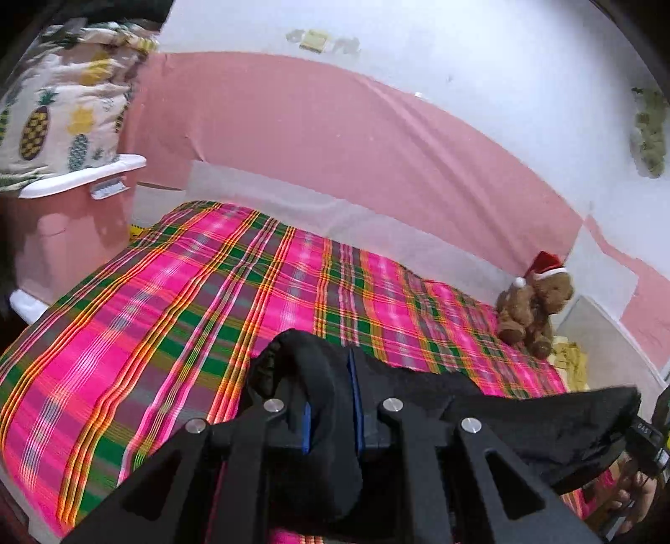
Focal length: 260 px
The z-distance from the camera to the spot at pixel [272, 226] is 0.821 meters.
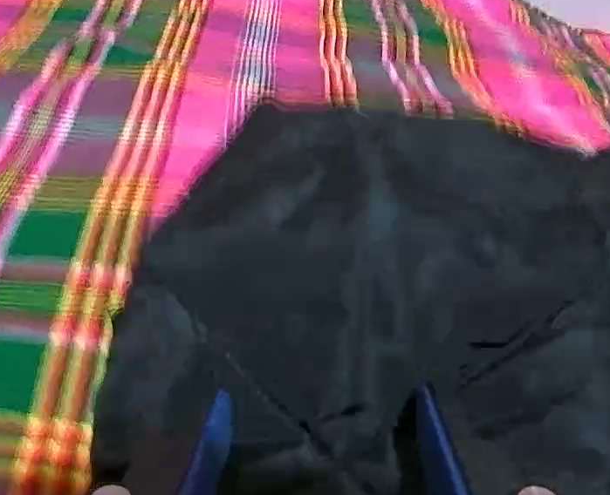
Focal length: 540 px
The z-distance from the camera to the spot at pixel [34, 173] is 0.258 meters.
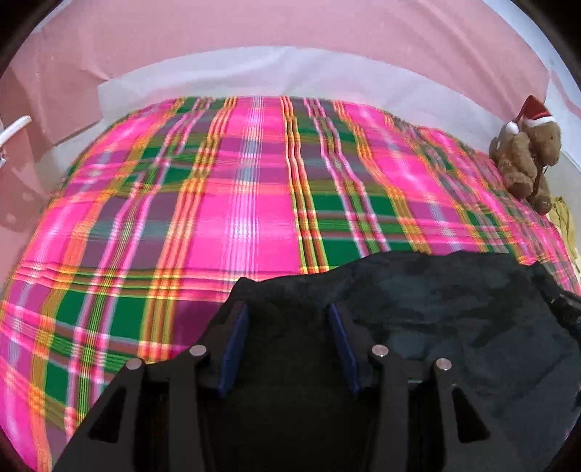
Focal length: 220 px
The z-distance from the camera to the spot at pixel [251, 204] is 0.242 meters.
